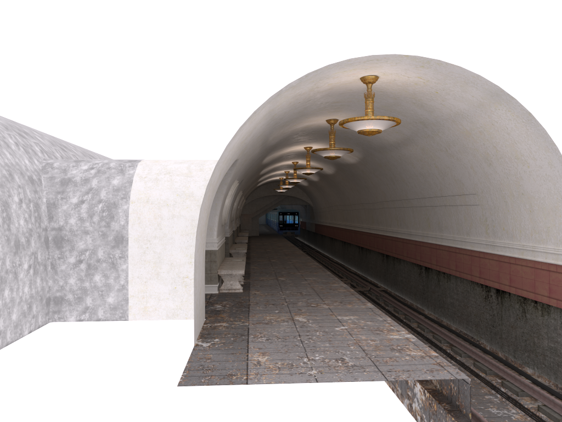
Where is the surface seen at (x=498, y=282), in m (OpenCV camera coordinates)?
(4.25, 1.39, 9.53)

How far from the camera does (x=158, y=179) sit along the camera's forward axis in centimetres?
858

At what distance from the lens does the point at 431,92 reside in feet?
26.9

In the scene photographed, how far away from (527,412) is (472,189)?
15.0 ft

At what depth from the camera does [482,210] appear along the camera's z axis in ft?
32.7

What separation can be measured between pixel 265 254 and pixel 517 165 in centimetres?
1406

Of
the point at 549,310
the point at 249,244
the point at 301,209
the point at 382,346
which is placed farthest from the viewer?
the point at 301,209

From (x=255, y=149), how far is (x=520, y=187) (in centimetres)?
557

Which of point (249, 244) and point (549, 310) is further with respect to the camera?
point (249, 244)

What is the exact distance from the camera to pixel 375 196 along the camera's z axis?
58.3 feet

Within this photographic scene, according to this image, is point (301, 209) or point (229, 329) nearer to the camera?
point (229, 329)

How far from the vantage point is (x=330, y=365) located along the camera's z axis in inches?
226

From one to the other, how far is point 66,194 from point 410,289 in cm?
1057

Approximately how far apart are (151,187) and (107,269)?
157 cm

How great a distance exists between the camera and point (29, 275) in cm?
736

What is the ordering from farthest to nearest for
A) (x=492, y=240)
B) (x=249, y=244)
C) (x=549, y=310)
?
(x=249, y=244), (x=492, y=240), (x=549, y=310)

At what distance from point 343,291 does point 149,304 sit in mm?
4673

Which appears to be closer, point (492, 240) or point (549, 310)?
point (549, 310)

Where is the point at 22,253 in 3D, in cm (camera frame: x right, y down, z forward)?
(-380, 62, 714)

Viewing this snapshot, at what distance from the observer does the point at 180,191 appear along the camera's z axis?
27.7 ft

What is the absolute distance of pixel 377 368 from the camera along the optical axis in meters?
5.62

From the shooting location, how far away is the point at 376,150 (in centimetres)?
1374

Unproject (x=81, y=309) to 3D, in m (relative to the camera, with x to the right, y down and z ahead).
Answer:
(-3.34, 1.64, 8.14)
